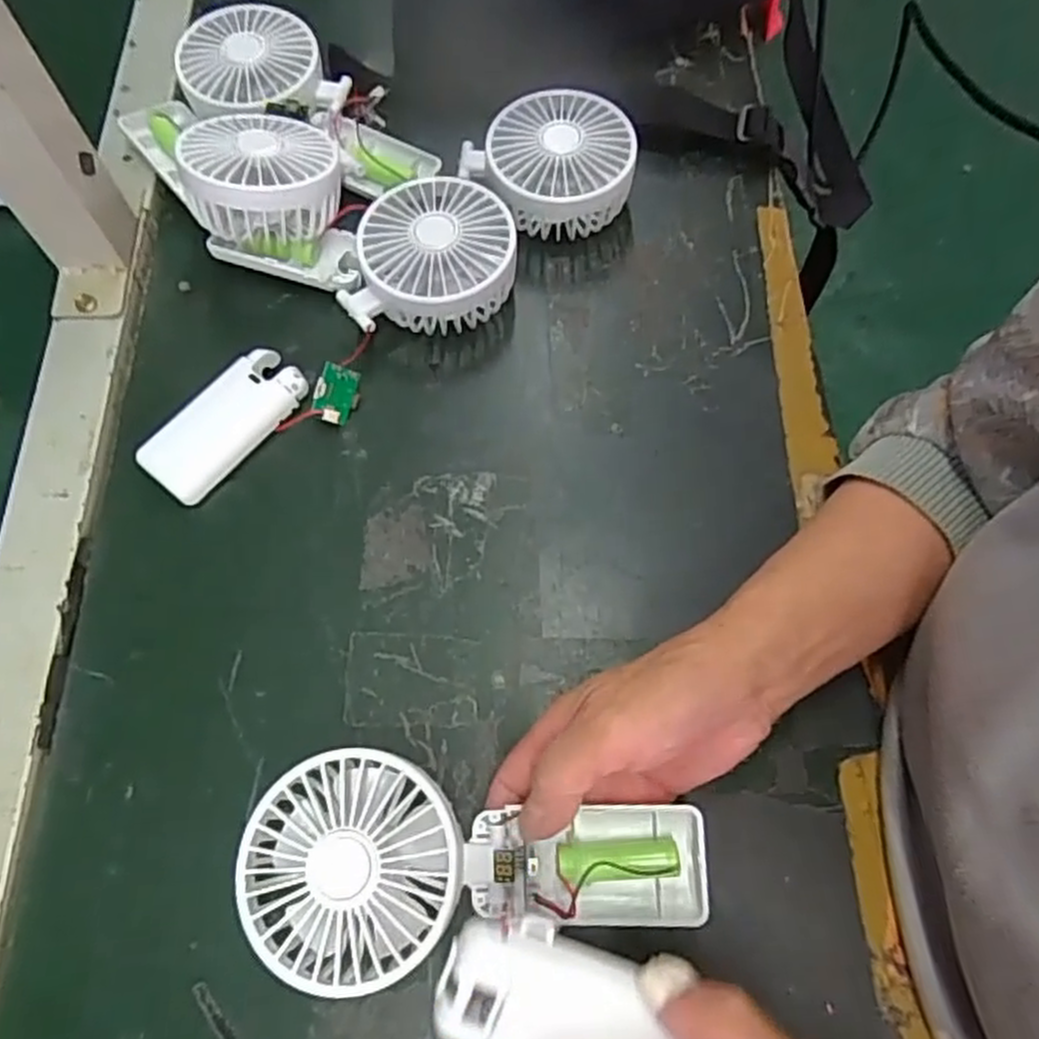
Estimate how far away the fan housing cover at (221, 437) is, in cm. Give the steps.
Edge pixels: (165, 490), (295, 366)
True span ≈ 9.8 cm
Span in the image = √((295 − 165)² + (490 − 366)²) = 180 px
Focal length ≈ 750 px
Distance = focal length × true span / span in the image = 750 × 9.8 / 180 = 40.8 cm
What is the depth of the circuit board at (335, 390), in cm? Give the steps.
Edge pixels: (346, 367), (326, 422)
True span ≈ 3.2 cm
Span in the image = √((346 − 326)² + (422 − 367)²) = 59 px
Distance = focal length × true span / span in the image = 750 × 3.2 / 59 = 40.7 cm
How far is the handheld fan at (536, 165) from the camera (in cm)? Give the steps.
Edge pixels: (458, 164), (637, 164)
True span ≈ 10.8 cm
Span in the image = 637 − 458 = 179 px
Distance = focal length × true span / span in the image = 750 × 10.8 / 179 = 45.3 cm
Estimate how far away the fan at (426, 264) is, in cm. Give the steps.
Edge pixels: (335, 294), (509, 294)
True span ≈ 10.0 cm
Span in the image = 509 − 335 = 174 px
Distance = focal length × true span / span in the image = 750 × 10.0 / 174 = 43.1 cm
